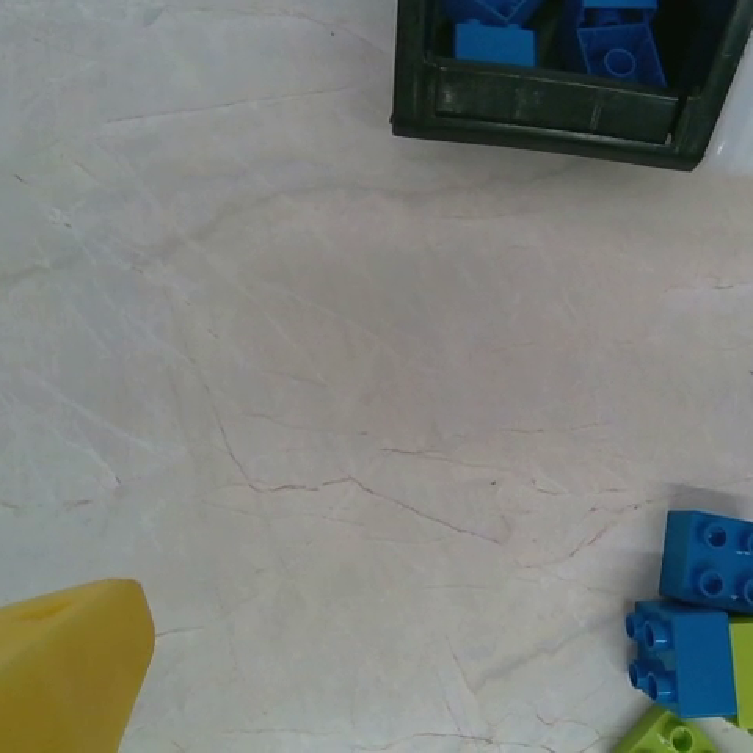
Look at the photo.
To narrow the gap between the blue lego near [717, 556] and the blue brick near [509, 46] by nudging only the blue brick near [509, 46], which side of the blue brick near [509, 46] do you touch, left or right, in the camera's view? Answer: left
After swapping the positions of the blue brick near [509, 46] and the blue lego near [717, 556] in an editor, which side of the blue lego near [717, 556] is the blue brick near [509, 46] on, right or left? Answer: right
Using clock directions with 12 straight ahead, is the black bin near [543, 109] nearer 9 o'clock or 3 o'clock for someone behind the camera facing the same way? Answer: 3 o'clock
